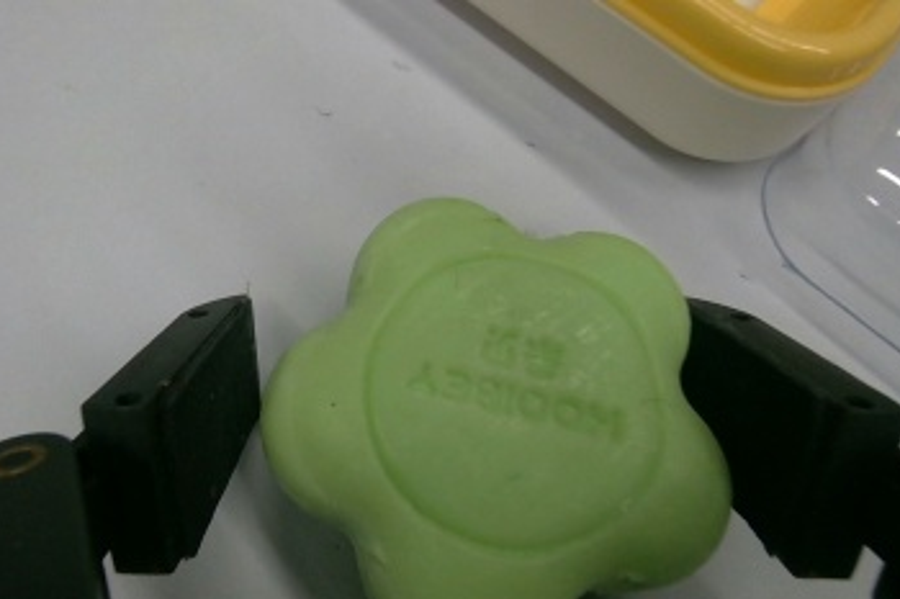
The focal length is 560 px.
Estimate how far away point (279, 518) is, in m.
0.099
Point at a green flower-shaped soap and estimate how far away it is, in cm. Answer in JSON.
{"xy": [497, 415], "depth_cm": 7.3}
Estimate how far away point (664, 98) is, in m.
0.111
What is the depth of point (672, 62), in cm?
10.3
